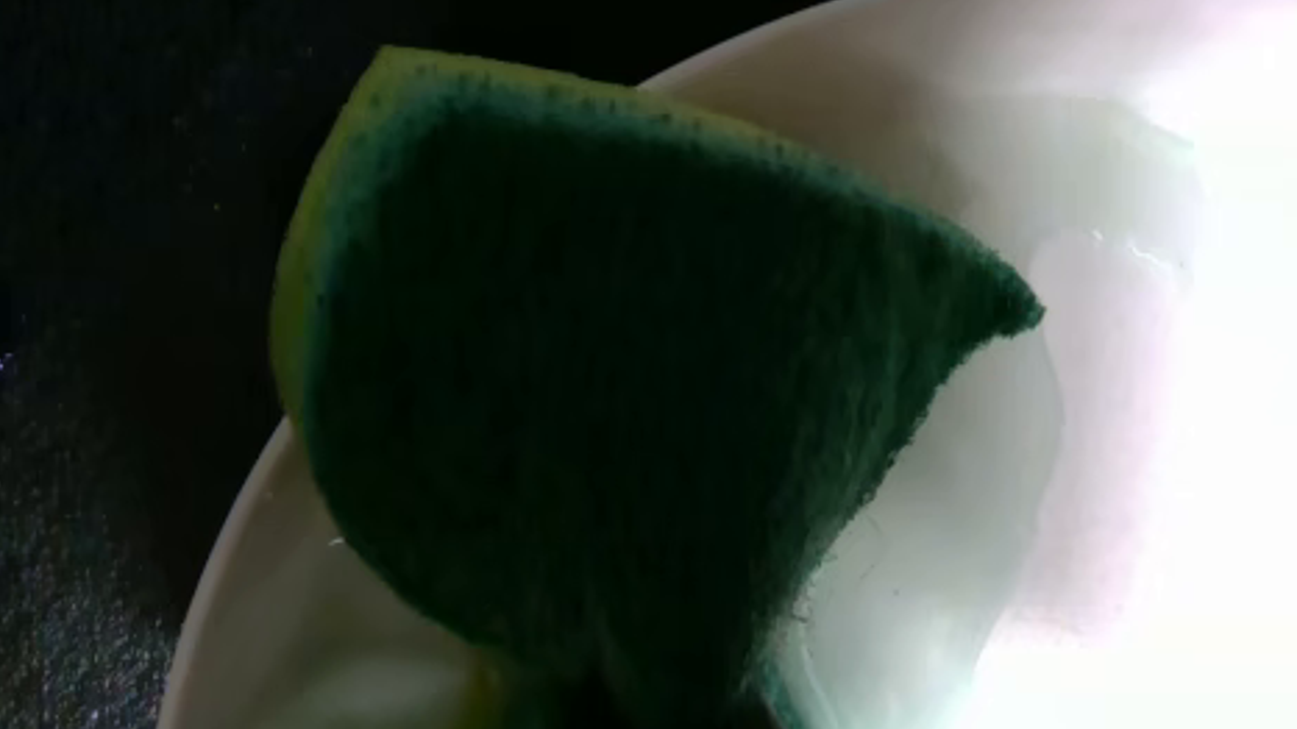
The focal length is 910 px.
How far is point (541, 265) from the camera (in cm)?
8.5
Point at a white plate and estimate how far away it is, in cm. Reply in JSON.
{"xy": [1164, 644], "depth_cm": 11.4}
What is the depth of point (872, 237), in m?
0.088
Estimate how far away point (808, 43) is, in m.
0.088
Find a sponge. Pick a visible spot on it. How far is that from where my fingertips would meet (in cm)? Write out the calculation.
Where the fingertips would meet: pixel (659, 713), depth ≈ 9.5 cm
Sponge: pixel (624, 326), depth ≈ 8.6 cm
Forward = object depth − fingertip depth = 8.6 − 9.5 = -0.9 cm
Right of the fingertips ≈ -0.3 cm
Down from the fingertips ≈ -4.0 cm
Straight-line distance = √(forward² + right² + down²) = √((-0.9)² + (-0.3)² + (-4.0)²) = 4.1 cm
